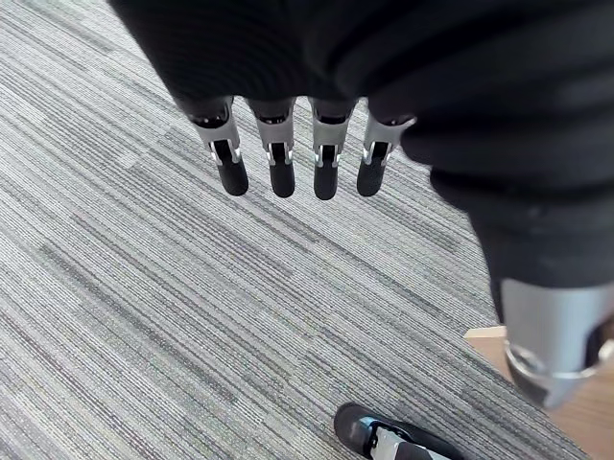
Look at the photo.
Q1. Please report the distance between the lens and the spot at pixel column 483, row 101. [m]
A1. 0.042 metres

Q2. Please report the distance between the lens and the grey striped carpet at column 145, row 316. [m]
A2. 0.479 metres

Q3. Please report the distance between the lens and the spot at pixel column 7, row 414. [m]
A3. 0.429 metres

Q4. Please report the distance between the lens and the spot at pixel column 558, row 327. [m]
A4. 0.070 metres

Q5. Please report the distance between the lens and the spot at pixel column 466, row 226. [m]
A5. 0.542 metres

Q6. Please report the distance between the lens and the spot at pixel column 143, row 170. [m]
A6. 0.567 metres

